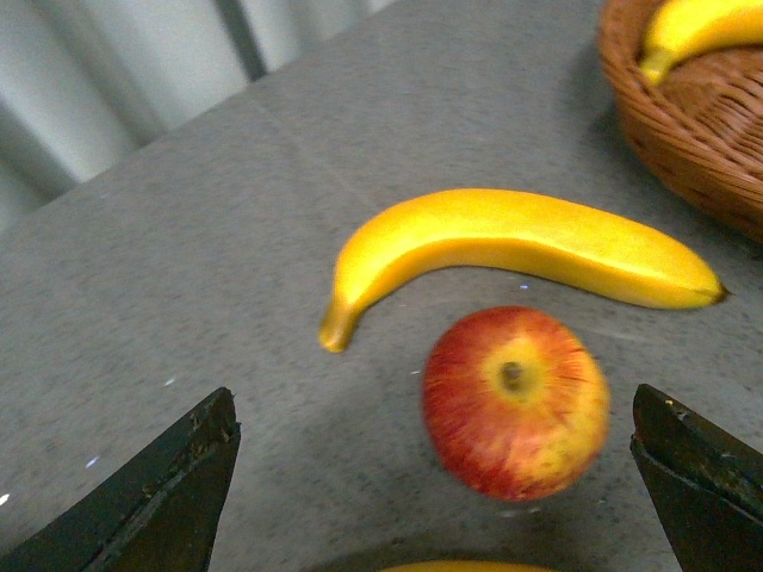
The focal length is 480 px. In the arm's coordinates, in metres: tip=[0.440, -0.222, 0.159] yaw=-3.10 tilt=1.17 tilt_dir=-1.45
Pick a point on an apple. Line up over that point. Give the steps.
Apple: at (516, 399)
Where the gripper would land: (445, 518)
Offset right in the image ≈ 0.028 m
Offset up in the image ≈ 0.025 m
Image right, in the arm's axes = (cos(yaw), sin(yaw)) = (cos(-3.10), sin(-3.10)) = (-0.999, -0.042)
Image up, in the arm's axes = (-sin(yaw), cos(yaw)) = (0.042, -0.999)
Move = offset right * image right + offset up * image up = 0.028 * (-0.999, -0.042) + 0.025 * (0.042, -0.999) = (-0.027, -0.026) m
New position = tip + move = (0.440, -0.222) + (-0.027, -0.026) = (0.413, -0.248) m
Length of the move = sqrt((-0.027)^2 + (-0.026)^2) = 0.037 m
Lined up before the move (within 0.02 m)? 0.037 >= 0.02, so no
